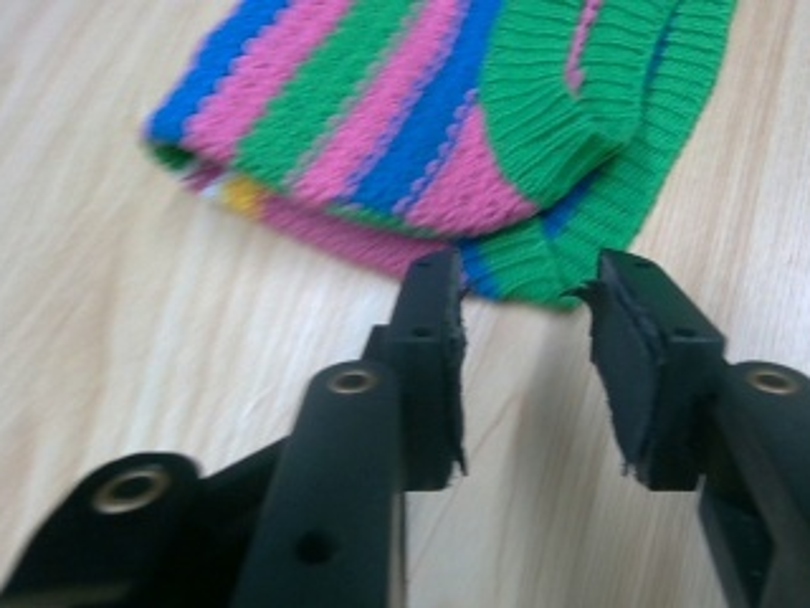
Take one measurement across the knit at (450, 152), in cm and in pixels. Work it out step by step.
Physical span ≈ 15.2 cm
Endpoints: (155, 152), (677, 152)
Span in pixels = 677 - 155 = 522 px
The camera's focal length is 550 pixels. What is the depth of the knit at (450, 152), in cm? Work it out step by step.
Distance = focal length · physical span / span in pixels = 550 · 15.2 / 522 = 16.0 cm
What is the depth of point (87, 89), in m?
0.200
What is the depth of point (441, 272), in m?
0.098
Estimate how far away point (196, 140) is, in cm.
15.5
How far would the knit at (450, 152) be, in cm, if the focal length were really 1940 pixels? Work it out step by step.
Distance = focal length · physical span / span in pixels = 1940 · 15.2 / 522 = 56.5 cm
